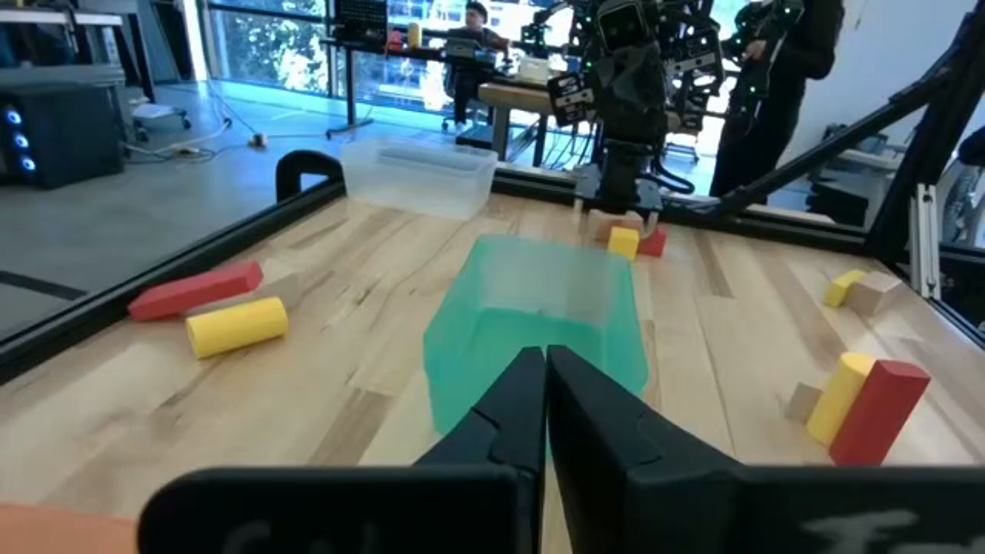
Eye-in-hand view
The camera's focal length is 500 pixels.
**False or true: from the camera, it is false that the yellow block seen at (847,382) is left of the yellow cylinder seen at (227,330)?
(A) true
(B) false**
A

**Is the list [the yellow cylinder seen at (227,330), the yellow block seen at (847,382)] already sorted by image x from smallest to largest, with x growing rightward?
(A) no
(B) yes**
B

